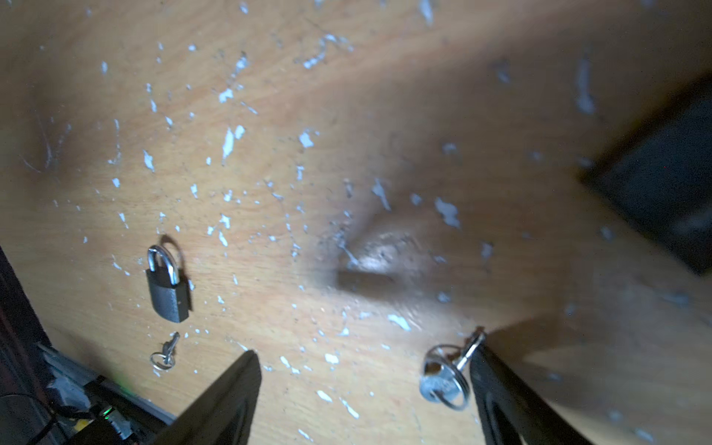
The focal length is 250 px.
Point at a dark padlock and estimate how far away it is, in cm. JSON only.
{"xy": [169, 291], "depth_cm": 16.3}
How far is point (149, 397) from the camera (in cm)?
27.7
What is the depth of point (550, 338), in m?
0.083
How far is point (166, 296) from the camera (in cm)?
16.6
